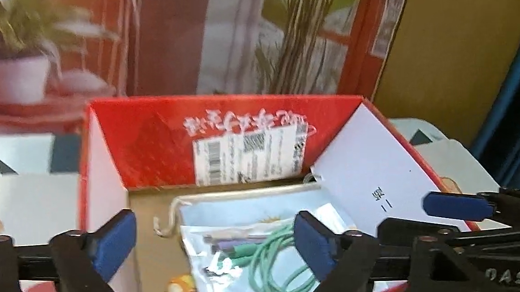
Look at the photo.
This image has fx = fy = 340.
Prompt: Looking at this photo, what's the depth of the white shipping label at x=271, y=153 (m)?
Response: In camera coordinates, the white shipping label at x=271, y=153 has a depth of 0.379 m.

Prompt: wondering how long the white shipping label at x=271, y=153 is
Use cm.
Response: From one end to the other, the white shipping label at x=271, y=153 is roughly 12.9 cm.

